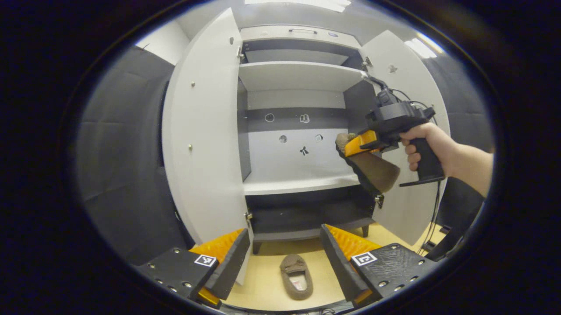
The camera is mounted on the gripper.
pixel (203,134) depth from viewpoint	19.2 centimeters
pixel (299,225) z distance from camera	44.6 centimeters
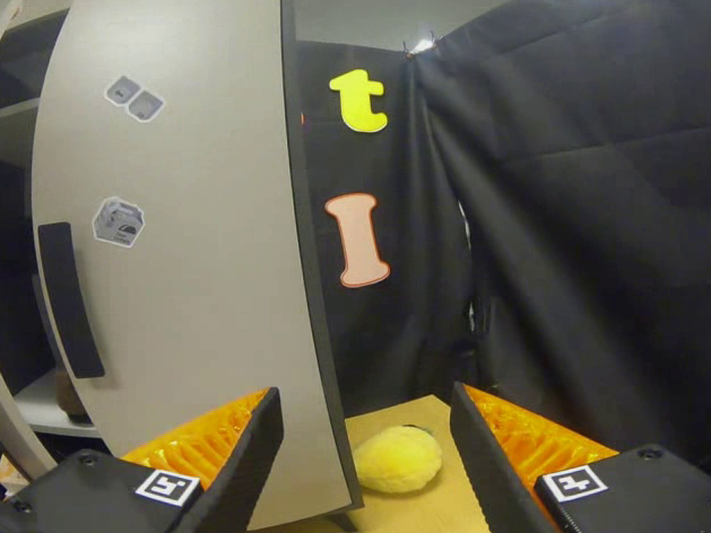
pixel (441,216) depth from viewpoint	109.5 centimeters
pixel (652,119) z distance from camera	46.5 centimeters
